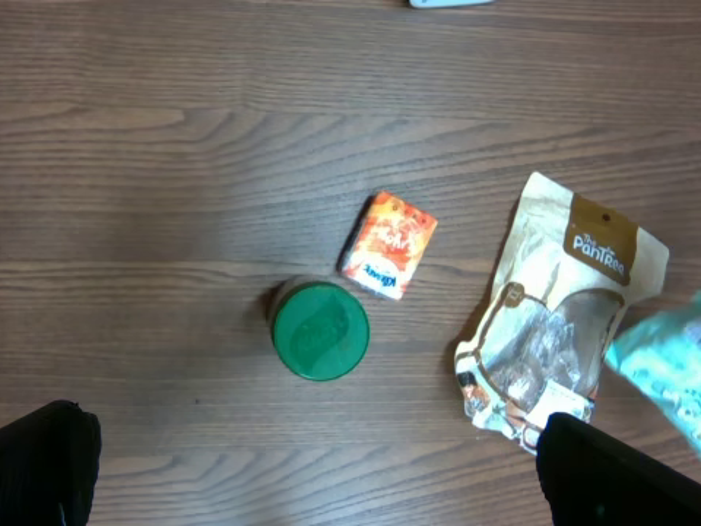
### Relative to my fingertips, how far to the side is the teal packet?
Right 25.4 centimetres

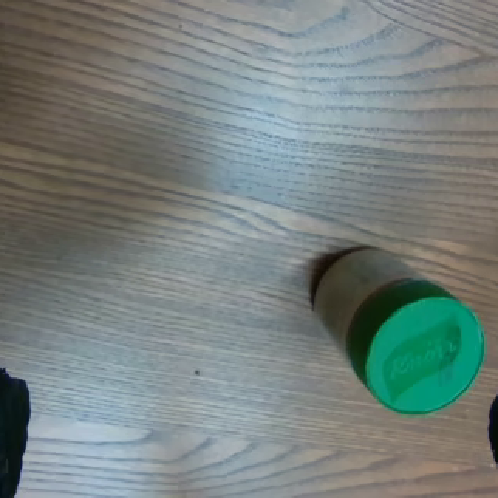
### Relative to my fingertips, how far to the side is the jar?
Right 7.4 centimetres

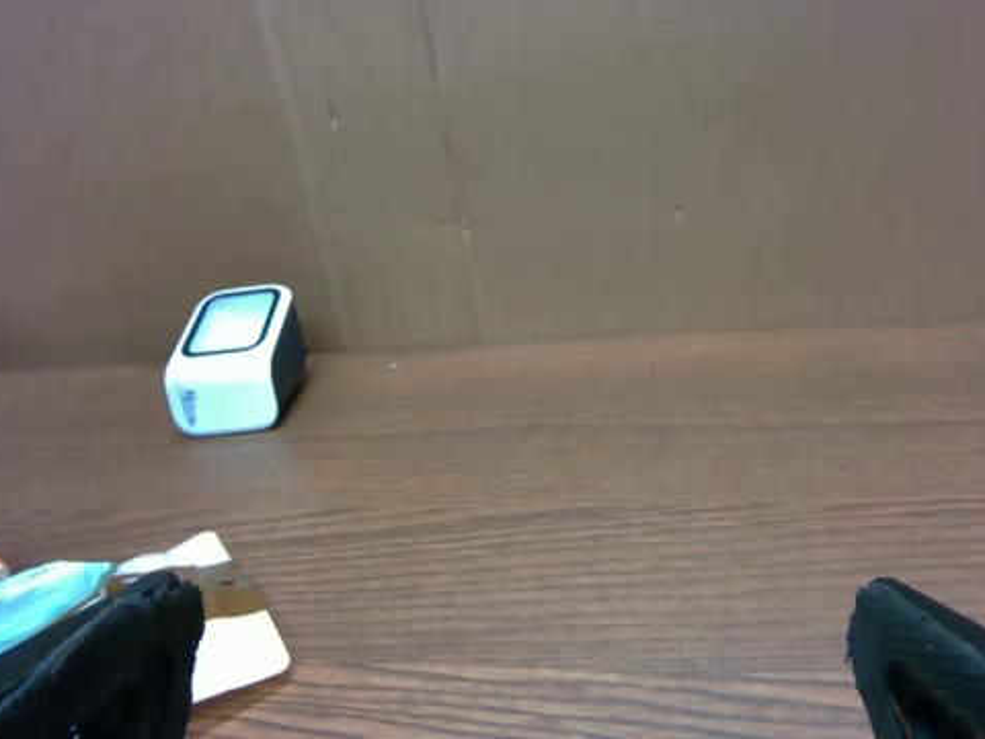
### Relative to my fingertips, how far to the side is the teal packet?
Left 25.2 centimetres

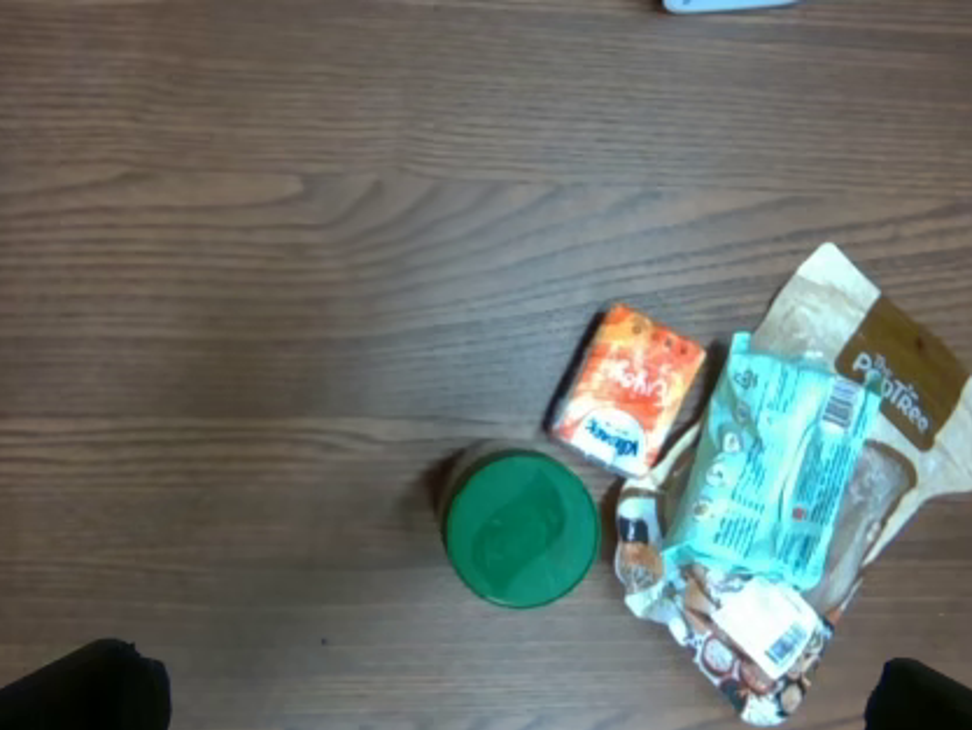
### Relative to my fingertips, how far to the side is the teal packet?
Right 13.8 centimetres

